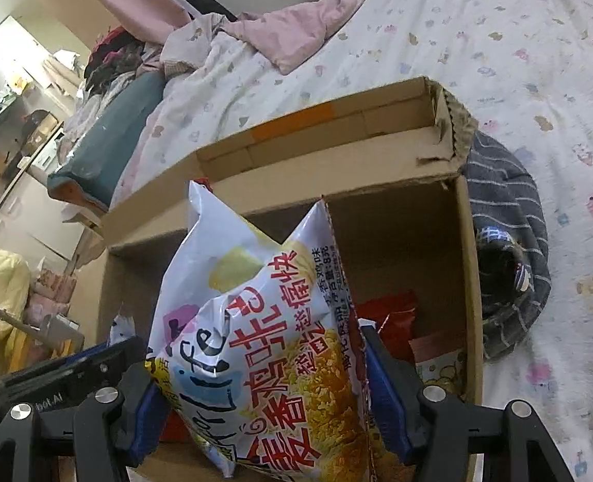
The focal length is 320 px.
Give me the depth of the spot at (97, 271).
181cm
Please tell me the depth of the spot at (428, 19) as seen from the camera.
43cm
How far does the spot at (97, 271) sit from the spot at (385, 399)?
220cm
